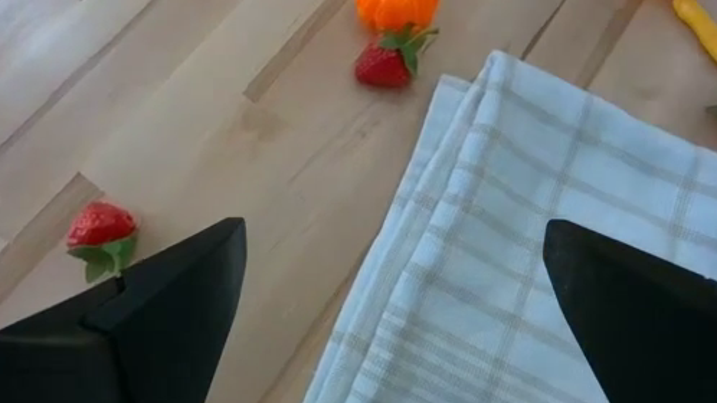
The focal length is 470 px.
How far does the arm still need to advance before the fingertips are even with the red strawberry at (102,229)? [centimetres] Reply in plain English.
11.6 cm or so.

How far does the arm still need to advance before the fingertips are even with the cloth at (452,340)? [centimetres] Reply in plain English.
8.5 cm or so.

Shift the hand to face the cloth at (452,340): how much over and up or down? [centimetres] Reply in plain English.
Translate 3.7 cm to the right and 10.5 cm down.

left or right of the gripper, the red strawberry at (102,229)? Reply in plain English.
Going by the photo, left.

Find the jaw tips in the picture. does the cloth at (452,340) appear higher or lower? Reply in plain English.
The cloth at (452,340) is lower in the picture.

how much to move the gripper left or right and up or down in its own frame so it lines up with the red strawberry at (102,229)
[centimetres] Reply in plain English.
To line the gripper up with the red strawberry at (102,229) in its own frame, it should move 14.1 cm to the left and 6.2 cm down.

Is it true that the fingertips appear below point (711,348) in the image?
No.

